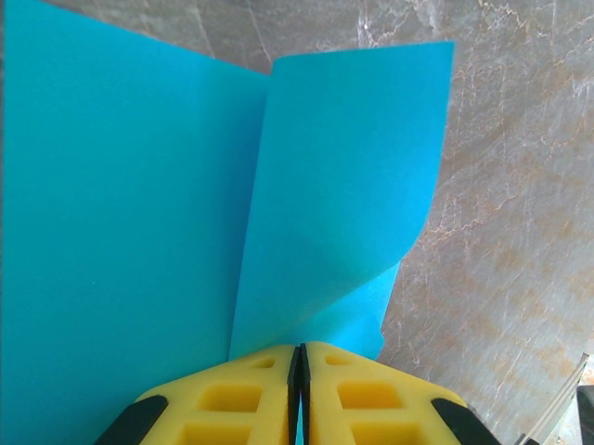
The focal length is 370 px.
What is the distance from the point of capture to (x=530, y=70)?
0.433 feet

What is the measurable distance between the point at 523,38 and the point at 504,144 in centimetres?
3.6

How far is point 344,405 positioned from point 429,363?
9.8 cm

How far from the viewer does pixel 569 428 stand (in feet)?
1.88

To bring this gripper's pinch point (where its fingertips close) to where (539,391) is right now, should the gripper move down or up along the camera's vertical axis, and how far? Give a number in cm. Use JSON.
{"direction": "down", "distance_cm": 13.1}

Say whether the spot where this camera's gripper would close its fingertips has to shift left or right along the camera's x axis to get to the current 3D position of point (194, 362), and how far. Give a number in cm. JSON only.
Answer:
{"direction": "left", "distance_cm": 2.1}

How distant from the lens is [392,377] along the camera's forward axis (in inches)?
2.75

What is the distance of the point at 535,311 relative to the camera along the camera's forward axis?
248mm

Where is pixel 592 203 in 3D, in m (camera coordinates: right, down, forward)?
(0.214, -0.014, 0.258)

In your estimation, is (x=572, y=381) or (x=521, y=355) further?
(x=572, y=381)

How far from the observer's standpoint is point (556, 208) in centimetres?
20.5

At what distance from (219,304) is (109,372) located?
22 millimetres

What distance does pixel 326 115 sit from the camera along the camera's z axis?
63mm

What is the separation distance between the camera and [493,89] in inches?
4.66

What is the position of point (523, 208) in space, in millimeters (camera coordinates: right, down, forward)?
(109, -7, 170)

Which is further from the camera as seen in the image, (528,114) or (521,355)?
(521,355)

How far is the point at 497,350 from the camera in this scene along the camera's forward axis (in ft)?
0.70

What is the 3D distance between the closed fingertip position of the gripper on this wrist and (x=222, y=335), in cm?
2.6

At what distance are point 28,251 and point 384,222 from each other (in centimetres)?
6.5

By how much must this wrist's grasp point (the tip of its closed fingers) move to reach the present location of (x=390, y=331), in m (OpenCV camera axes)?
(0.032, 0.002, 0.029)

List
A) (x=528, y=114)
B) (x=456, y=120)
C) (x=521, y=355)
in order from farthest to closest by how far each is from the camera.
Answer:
(x=521, y=355)
(x=528, y=114)
(x=456, y=120)

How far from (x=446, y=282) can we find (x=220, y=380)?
0.10m

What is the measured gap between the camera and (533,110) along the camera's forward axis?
0.14 metres

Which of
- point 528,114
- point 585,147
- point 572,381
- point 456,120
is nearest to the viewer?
point 456,120

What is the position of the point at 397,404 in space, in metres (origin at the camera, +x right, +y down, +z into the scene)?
(0.018, 0.031, 0.062)

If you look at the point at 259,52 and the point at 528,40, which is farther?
the point at 528,40

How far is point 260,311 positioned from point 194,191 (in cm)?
3.1
